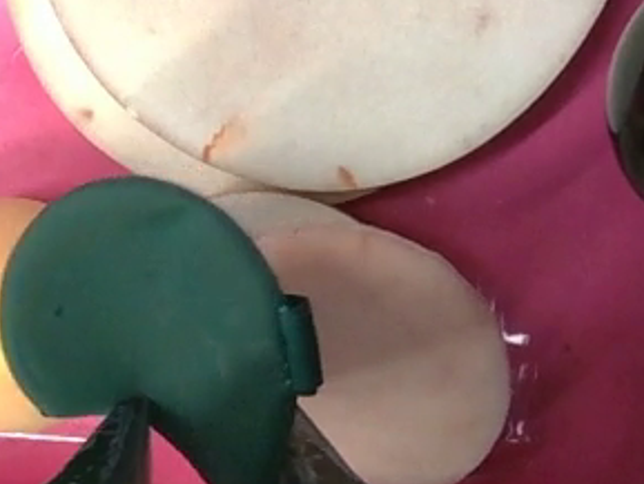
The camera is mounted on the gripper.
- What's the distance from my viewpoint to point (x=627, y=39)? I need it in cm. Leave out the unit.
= 10.0
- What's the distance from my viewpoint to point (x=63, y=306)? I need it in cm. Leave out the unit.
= 13.4
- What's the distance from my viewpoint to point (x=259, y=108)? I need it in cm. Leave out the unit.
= 14.9
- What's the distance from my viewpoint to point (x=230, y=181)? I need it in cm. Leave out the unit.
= 16.0
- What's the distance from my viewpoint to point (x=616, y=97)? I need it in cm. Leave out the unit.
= 10.0
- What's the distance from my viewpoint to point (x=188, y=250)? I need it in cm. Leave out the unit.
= 12.5
